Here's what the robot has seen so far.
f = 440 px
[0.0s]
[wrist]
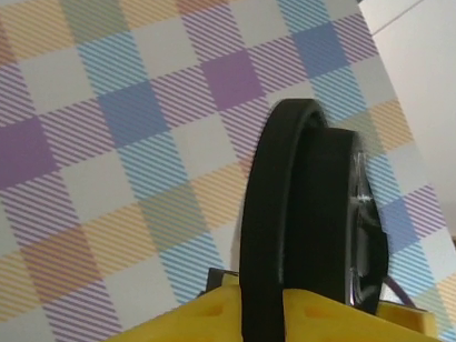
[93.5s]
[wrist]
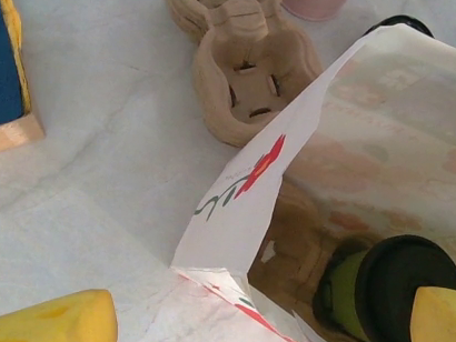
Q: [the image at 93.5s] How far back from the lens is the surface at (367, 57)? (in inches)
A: ~7.2 in.
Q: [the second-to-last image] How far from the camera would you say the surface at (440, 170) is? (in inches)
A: ~91.0 in.
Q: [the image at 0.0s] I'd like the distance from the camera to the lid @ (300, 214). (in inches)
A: ~3.8 in.
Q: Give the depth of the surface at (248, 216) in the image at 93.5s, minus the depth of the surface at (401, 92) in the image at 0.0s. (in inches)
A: -87.3 in.
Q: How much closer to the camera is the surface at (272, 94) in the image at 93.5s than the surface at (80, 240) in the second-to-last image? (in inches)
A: 10.7 in.
